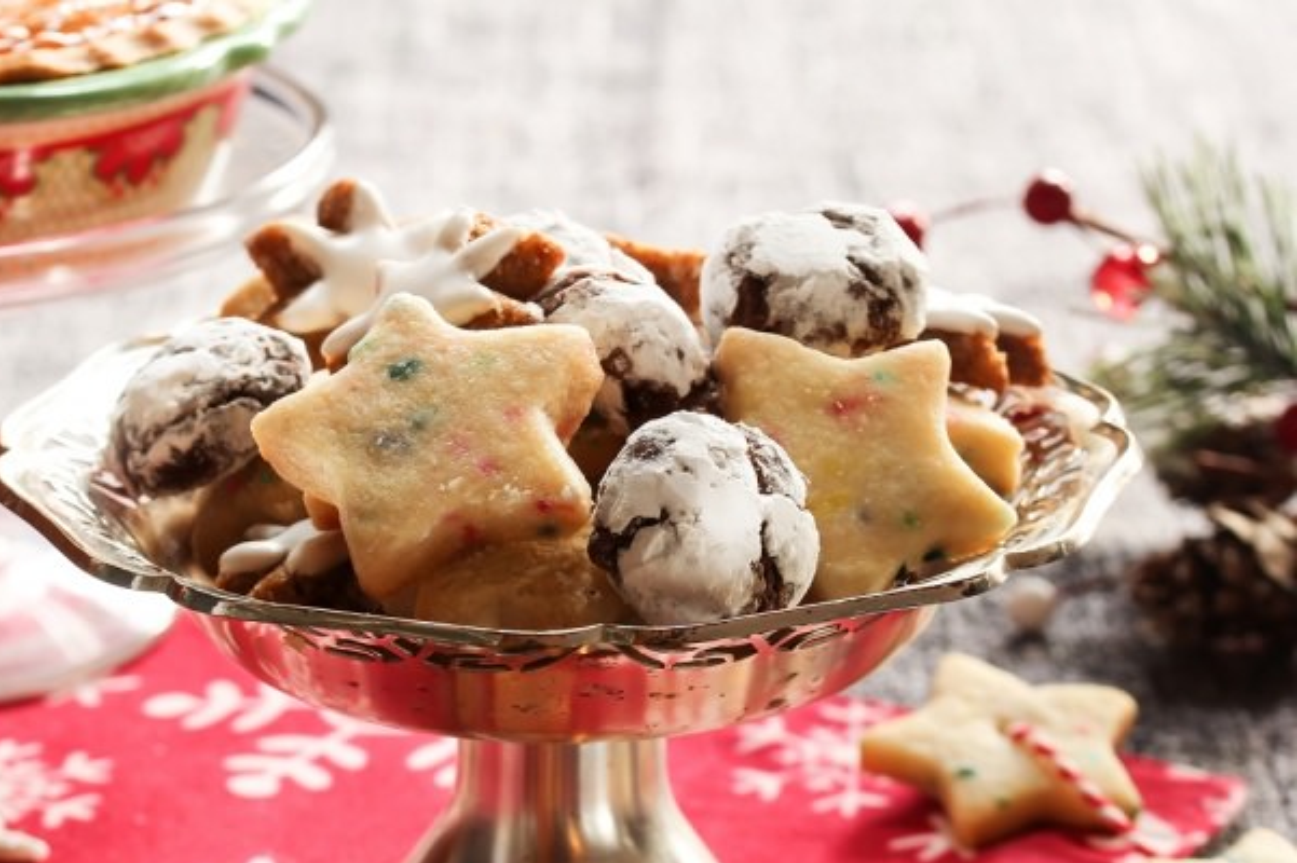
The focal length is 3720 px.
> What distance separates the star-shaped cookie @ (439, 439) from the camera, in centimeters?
66.5
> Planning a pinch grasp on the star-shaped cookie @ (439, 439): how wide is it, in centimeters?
5.7
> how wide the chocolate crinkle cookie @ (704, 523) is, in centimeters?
4.0
